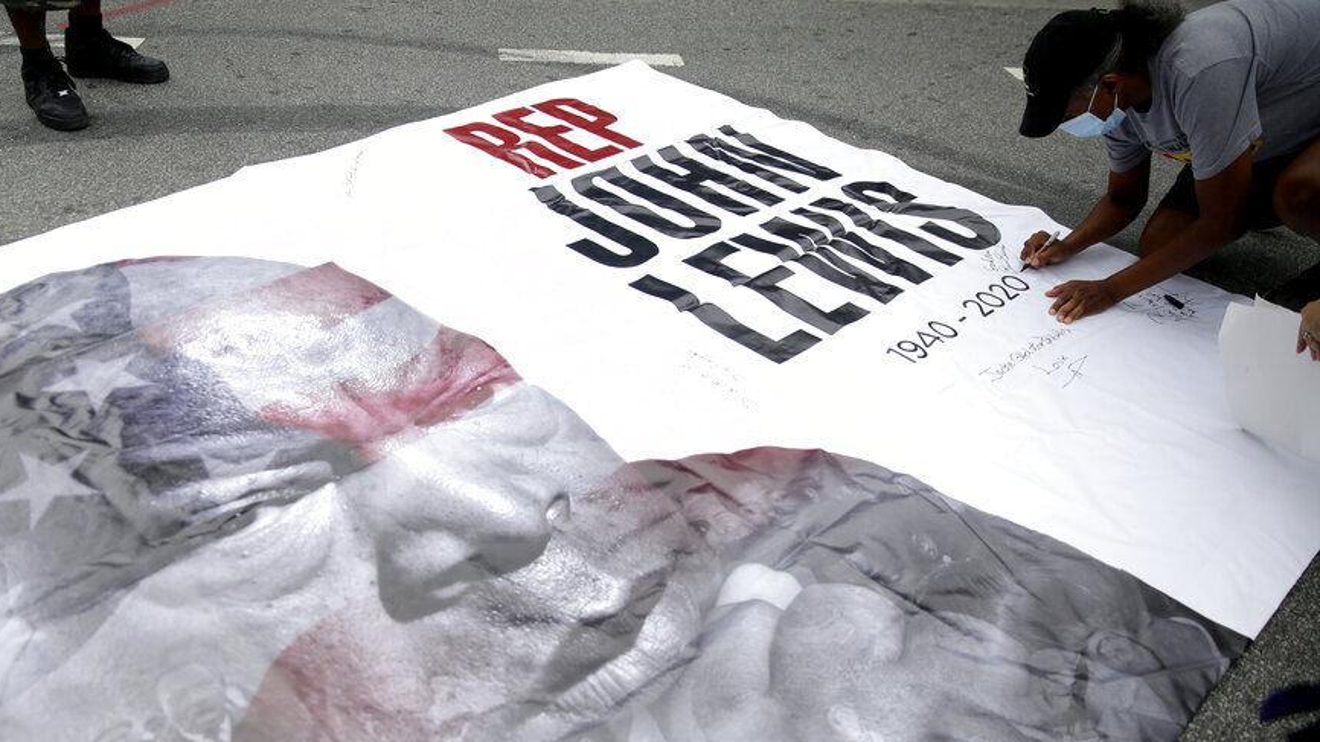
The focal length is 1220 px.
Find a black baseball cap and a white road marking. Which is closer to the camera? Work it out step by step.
Black baseball cap: pixel (1064, 64), depth ≈ 206.9 cm
White road marking: pixel (9, 40), depth ≈ 333.7 cm
Depths: 206.9 < 333.7
Closer to the camera: black baseball cap
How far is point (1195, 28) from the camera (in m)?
2.114
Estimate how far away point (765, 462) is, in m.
2.047
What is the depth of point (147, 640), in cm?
170.7
